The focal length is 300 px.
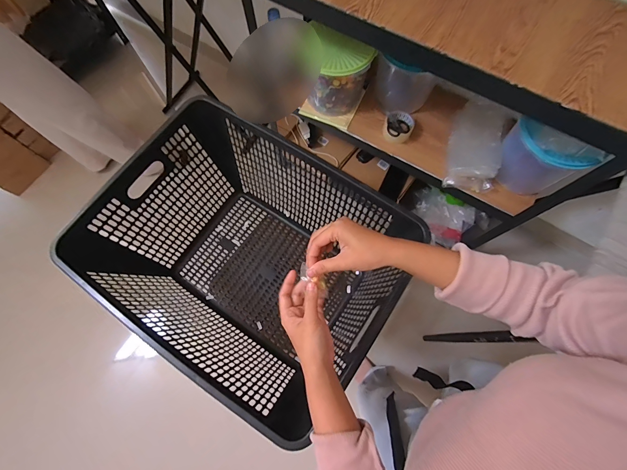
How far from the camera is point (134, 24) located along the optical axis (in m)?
1.897

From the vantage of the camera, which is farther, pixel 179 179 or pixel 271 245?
pixel 271 245

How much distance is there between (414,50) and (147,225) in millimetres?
699

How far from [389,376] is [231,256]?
0.776 metres

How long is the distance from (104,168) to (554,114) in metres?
1.768

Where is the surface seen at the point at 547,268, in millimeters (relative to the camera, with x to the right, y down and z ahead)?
(261, 38, 337)

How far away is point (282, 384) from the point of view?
61.9 centimetres

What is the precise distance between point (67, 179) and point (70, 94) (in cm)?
72.7

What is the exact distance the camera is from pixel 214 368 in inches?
20.70

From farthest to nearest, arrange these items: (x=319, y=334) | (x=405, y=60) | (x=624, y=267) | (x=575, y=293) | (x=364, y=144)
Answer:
(x=364, y=144) → (x=405, y=60) → (x=624, y=267) → (x=319, y=334) → (x=575, y=293)

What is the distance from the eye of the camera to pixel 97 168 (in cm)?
148.5

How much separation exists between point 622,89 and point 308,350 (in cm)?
70.1

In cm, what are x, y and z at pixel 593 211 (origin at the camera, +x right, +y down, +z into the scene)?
(101.2, -8.5, 109.2)

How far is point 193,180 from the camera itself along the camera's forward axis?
29.48 inches

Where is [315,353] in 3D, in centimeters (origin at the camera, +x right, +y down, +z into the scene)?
(0.2, 14.3, 36.6)

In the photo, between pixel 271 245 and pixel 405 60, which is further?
pixel 271 245

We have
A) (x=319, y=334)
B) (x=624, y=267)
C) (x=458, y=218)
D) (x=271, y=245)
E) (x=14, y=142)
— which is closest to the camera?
(x=319, y=334)

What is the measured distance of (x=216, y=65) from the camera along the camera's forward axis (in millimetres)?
1689

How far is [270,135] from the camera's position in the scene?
592 millimetres

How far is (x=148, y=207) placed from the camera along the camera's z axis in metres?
0.683

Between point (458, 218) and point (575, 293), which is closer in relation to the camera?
point (575, 293)

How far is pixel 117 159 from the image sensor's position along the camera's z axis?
1.339 meters

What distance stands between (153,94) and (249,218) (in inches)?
84.33
